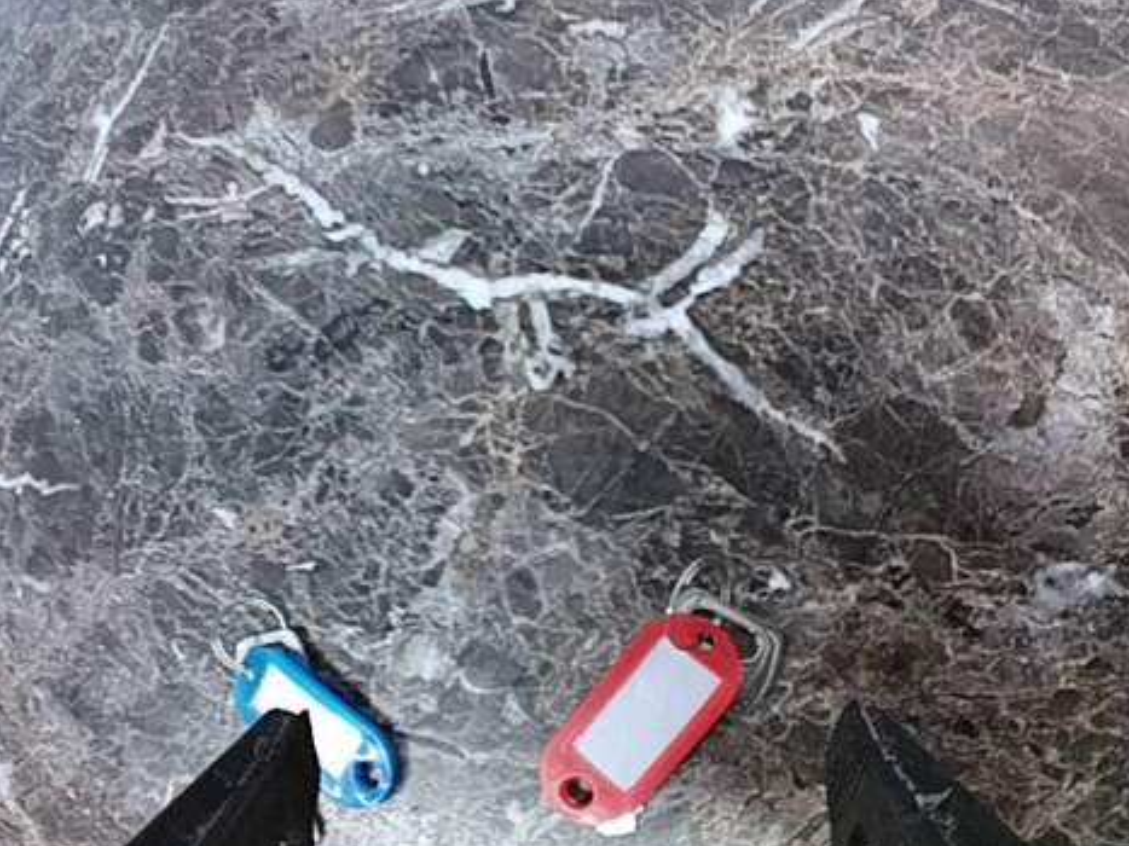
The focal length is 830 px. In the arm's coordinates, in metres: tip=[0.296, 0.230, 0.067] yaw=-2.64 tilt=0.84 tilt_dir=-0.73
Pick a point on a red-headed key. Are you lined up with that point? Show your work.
Red-headed key: pixel (670, 687)
Going straight down, the gripper lands at: (677, 709)
Error right in the image ~ -0.001 m
Error up in the image ~ 0.004 m
Image right, in the arm's axes = (cos(yaw), sin(yaw)) = (cos(-2.64), sin(-2.64)) = (-0.877, -0.481)
Image up, in the arm's axes = (-sin(yaw), cos(yaw)) = (0.481, -0.877)
Move = error right * image right + error up * image up = -0.001 * (-0.877, -0.481) + 0.004 * (0.481, -0.877) = (0.003, -0.003) m
Goal = tip + move = (0.296, 0.230) + (0.003, -0.003) = (0.299, 0.227) m
Distance to move = sqrt(0.003**2 + (-0.003)**2) = 0.004 m
Lined up (within 0.02 m)? 0.004 < 0.02, so yes
